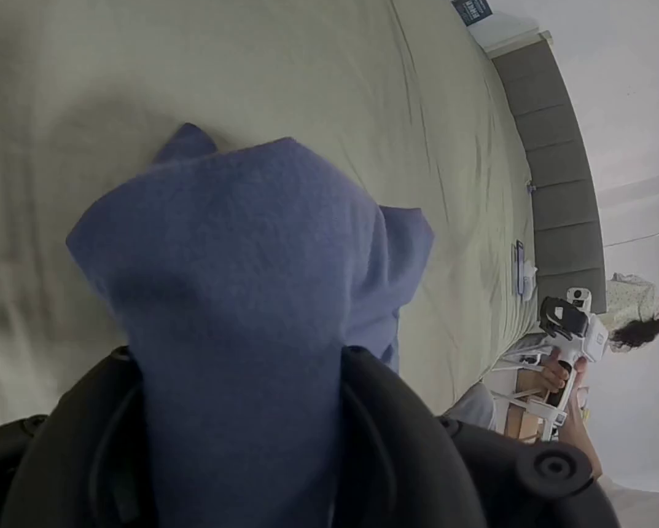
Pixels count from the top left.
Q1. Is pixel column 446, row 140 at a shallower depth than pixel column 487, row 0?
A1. Yes

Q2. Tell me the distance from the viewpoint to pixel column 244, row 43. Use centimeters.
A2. Approx. 15.7 cm

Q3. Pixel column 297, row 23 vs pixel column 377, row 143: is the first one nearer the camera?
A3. Yes

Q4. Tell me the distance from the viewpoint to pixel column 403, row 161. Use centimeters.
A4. Approx. 32.4 cm

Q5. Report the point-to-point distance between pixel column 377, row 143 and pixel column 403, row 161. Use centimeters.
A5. Approx. 5.2 cm

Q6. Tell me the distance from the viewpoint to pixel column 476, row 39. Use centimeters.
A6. Approx. 131.1 cm

